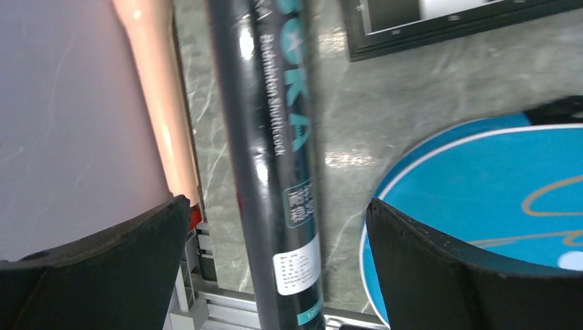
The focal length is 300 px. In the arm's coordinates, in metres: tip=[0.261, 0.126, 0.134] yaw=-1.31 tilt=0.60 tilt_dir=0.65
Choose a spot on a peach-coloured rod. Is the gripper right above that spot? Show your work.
Peach-coloured rod: pixel (144, 15)
Where the gripper would land: (312, 153)
Gap right in the image ≈ -0.145 m
Gap up in the image ≈ 0.102 m
Image right, in the arm's axes = (cos(yaw), sin(yaw)) = (cos(-1.31), sin(-1.31)) = (0.258, -0.966)
Image up, in the arm's axes = (-sin(yaw), cos(yaw)) = (0.966, 0.258)
Move = gap right × image right + gap up × image up = -0.145 × (0.258, -0.966) + 0.102 × (0.966, 0.258) = (0.061, 0.166) m
New position = tip + move = (0.261, 0.126) + (0.061, 0.166) = (0.322, 0.292) m
Length of the move = √(0.061² + 0.166²) = 0.177 m
Lined up (within 0.02 m)? 0.177 ≥ 0.02, so no
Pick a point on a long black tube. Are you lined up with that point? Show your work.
Long black tube: pixel (256, 27)
Where the gripper would land: (312, 153)
Gap right in the image ≈ -0.033 m
Gap up in the image ≈ 0.086 m
Image right, in the arm's axes = (cos(yaw), sin(yaw)) = (cos(-1.31), sin(-1.31)) = (0.258, -0.966)
Image up, in the arm's axes = (-sin(yaw), cos(yaw)) = (0.966, 0.258)
Move = gap right × image right + gap up × image up = -0.033 × (0.258, -0.966) + 0.086 × (0.966, 0.258) = (0.075, 0.054) m
New position = tip + move = (0.261, 0.126) + (0.075, 0.054) = (0.336, 0.180) m
Length of the move = √(0.075² + 0.054²) = 0.092 m
Lined up (within 0.02 m)? 0.092 ≥ 0.02, so no
